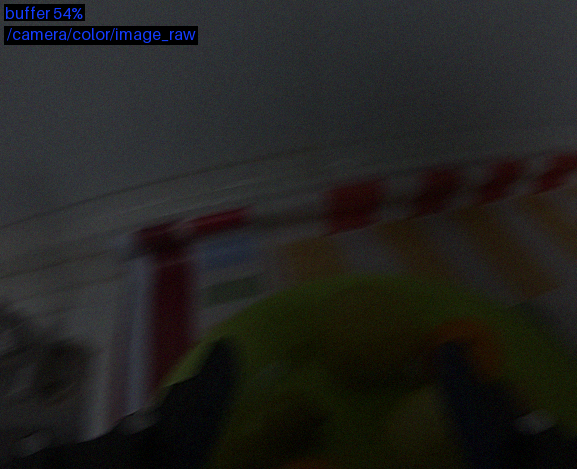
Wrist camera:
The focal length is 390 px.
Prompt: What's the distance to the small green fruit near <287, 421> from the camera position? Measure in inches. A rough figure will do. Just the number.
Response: 6

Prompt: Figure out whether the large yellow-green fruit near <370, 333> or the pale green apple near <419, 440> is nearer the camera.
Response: pale green apple

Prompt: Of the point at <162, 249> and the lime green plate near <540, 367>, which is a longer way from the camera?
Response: point at <162, 249>

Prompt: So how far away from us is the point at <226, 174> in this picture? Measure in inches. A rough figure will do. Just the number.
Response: 11

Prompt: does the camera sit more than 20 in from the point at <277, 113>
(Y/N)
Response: N

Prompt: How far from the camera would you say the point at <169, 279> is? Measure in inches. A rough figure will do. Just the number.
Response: 11

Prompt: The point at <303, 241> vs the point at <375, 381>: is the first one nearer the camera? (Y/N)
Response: N

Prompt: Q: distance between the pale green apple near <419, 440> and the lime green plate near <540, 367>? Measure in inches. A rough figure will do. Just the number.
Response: 4

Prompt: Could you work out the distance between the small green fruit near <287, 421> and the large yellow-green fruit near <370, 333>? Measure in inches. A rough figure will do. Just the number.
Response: 2

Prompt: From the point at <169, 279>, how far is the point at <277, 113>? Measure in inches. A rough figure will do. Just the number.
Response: 6

